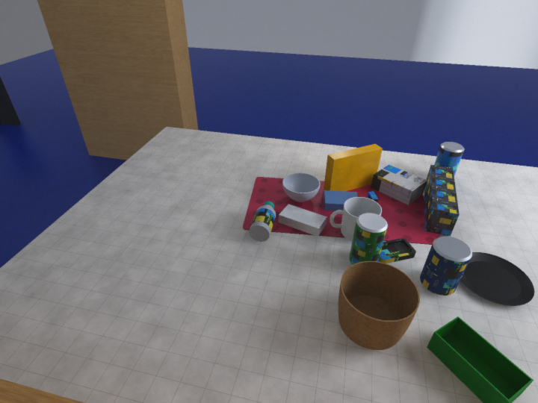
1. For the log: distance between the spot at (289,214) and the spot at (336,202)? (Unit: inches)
about 6 in
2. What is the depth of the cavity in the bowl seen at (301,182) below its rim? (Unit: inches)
about 2 in
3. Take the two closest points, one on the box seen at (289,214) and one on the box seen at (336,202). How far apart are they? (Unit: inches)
about 2 in
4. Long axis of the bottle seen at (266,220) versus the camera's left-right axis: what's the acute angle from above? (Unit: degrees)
about 78°
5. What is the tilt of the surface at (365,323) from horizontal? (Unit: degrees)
about 89°
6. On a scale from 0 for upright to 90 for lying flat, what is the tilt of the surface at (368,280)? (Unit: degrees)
about 5°
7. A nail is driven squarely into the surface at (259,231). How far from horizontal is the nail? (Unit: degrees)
about 0°
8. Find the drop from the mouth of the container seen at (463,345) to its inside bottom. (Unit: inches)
about 2 in
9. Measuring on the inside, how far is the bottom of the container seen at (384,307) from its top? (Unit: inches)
about 4 in
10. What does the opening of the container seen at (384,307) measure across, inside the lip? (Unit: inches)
about 5 in
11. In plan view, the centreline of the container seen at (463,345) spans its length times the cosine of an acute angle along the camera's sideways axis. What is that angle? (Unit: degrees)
about 60°
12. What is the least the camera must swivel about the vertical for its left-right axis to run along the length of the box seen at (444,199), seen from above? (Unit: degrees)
about 70°
